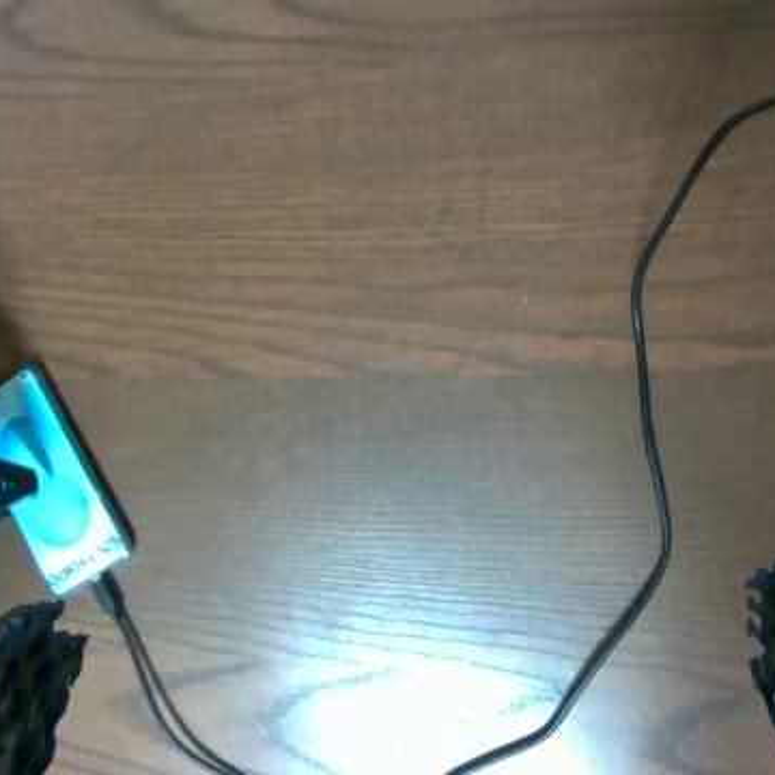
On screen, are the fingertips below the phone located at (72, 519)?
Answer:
yes
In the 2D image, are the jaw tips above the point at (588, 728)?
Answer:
yes
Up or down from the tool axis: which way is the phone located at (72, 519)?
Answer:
down
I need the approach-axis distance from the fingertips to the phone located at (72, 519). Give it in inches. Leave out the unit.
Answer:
12.2
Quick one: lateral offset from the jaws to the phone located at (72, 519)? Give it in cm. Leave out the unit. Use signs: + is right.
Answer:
-20.9
